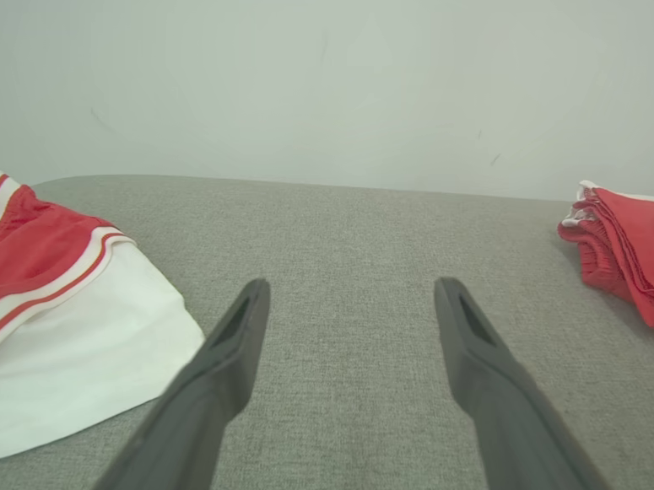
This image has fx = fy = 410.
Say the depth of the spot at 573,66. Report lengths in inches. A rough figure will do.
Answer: around 23 inches
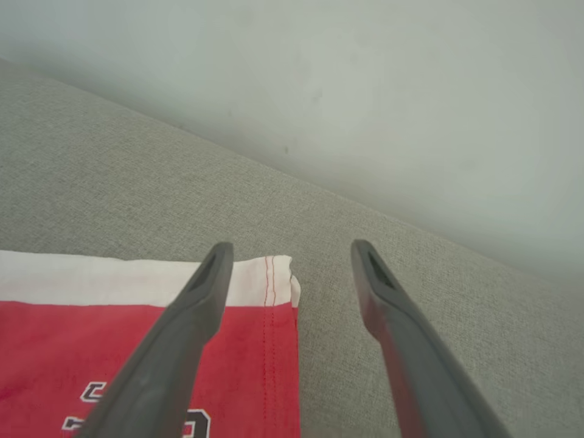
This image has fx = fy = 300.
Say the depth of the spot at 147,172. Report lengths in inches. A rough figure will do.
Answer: around 10 inches
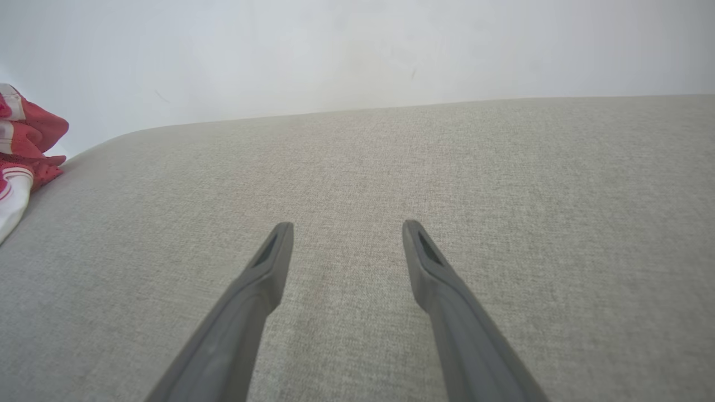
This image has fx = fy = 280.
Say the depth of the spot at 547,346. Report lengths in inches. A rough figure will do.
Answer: around 4 inches
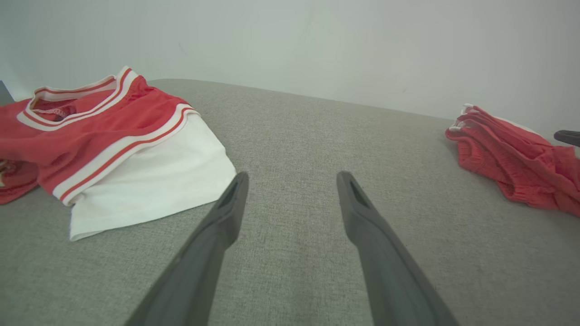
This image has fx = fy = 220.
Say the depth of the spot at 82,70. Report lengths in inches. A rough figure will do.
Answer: around 25 inches
